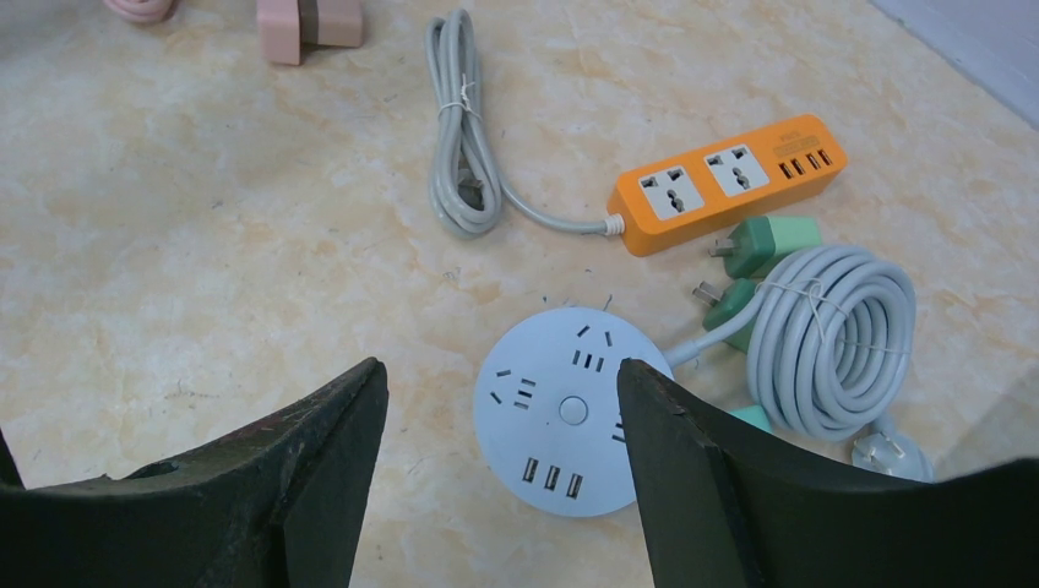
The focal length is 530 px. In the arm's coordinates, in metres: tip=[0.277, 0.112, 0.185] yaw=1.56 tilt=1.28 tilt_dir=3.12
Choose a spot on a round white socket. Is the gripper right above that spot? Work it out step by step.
Round white socket: at (547, 413)
Going straight down, the gripper lands at: (496, 444)
Error right in the image ≈ 0.026 m
Error up in the image ≈ 0.014 m
Image right, in the arm's axes = (cos(yaw), sin(yaw)) = (cos(1.56), sin(1.56)) = (0.011, 1.000)
Image up, in the arm's axes = (-sin(yaw), cos(yaw)) = (-1.000, 0.011)
Move = error right × image right + error up × image up = 0.026 × (0.011, 1.000) + 0.014 × (-1.000, 0.011) = (-0.014, 0.026) m
Target = tip + move = (0.277, 0.112) + (-0.014, 0.026) = (0.263, 0.138) m
Length of the move = √((-0.014)² + 0.026²) = 0.030 m
Lined up (within 0.02 m)? 0.030 ≥ 0.02, so no
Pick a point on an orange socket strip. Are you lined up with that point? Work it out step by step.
Orange socket strip: at (690, 195)
Going straight down, the gripper lands at: (496, 444)
Error right in the image ≈ 0.120 m
Error up in the image ≈ 0.155 m
Image right, in the arm's axes = (cos(yaw), sin(yaw)) = (cos(1.56), sin(1.56)) = (0.011, 1.000)
Image up, in the arm's axes = (-sin(yaw), cos(yaw)) = (-1.000, 0.011)
Move = error right × image right + error up × image up = 0.120 × (0.011, 1.000) + 0.155 × (-1.000, 0.011) = (-0.154, 0.122) m
Target = tip + move = (0.277, 0.112) + (-0.154, 0.122) = (0.123, 0.234) m
Length of the move = √((-0.154)² + 0.122²) = 0.196 m
Lined up (within 0.02 m)? 0.196 ≥ 0.02, so no
